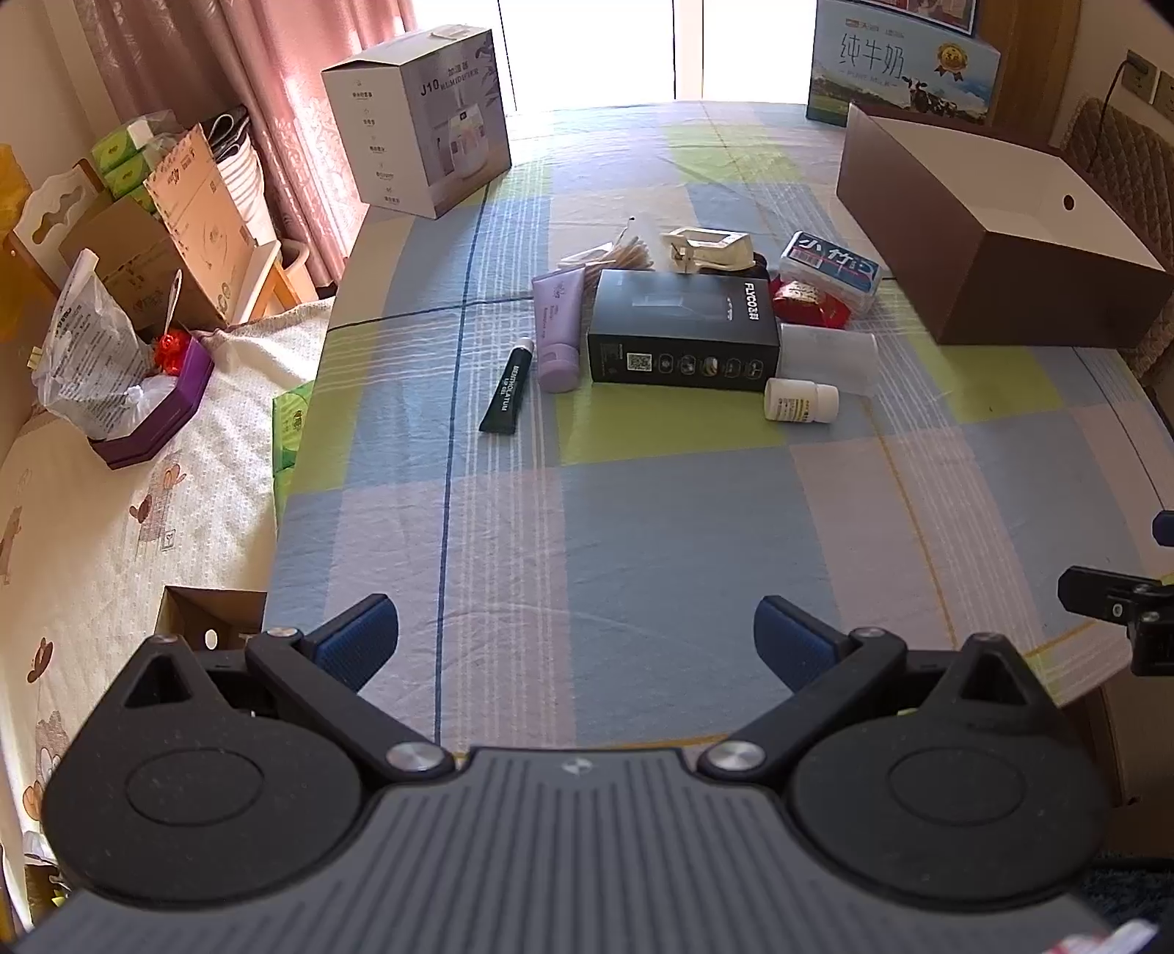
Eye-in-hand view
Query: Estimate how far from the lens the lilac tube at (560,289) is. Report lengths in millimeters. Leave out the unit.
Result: 398
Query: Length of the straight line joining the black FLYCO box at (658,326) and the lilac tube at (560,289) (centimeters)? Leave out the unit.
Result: 9.3
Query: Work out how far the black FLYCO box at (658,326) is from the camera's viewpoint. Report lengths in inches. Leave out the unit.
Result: 13.7
